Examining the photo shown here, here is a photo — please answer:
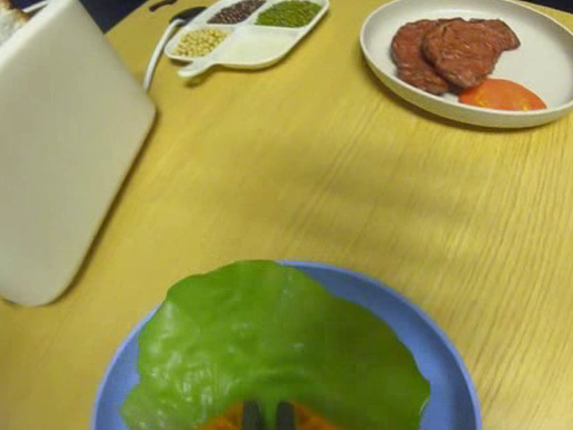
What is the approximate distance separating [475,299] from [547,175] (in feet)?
0.38

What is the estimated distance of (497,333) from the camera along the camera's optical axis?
203mm

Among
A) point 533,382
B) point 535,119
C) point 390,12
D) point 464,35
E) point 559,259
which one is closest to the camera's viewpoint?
point 533,382

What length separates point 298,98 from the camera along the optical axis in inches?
13.81

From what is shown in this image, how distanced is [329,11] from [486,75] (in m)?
0.22

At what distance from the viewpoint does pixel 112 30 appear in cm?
56.7

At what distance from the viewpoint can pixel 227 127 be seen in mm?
349

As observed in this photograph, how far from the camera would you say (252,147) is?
0.33 meters

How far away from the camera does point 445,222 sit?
0.823ft

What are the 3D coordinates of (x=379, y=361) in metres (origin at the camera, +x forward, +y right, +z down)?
(0.144, 0.034, 0.060)

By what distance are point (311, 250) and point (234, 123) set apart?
15.5 centimetres

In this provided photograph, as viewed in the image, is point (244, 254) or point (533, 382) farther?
point (244, 254)

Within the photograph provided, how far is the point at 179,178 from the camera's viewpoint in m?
0.33

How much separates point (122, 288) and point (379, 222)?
0.18m

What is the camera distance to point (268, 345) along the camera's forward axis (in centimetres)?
14.8

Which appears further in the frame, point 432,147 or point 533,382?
point 432,147

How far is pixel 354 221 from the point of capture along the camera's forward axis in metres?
0.27

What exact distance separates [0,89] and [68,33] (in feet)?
0.24

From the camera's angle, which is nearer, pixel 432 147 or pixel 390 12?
pixel 432 147

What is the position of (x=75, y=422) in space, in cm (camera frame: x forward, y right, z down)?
(22.3, -13.8, 15.3)

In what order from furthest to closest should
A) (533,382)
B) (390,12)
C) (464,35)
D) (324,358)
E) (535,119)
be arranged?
(390,12)
(464,35)
(535,119)
(533,382)
(324,358)

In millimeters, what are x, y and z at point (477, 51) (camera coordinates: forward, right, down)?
(305, 156, -156)

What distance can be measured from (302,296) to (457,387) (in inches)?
3.64
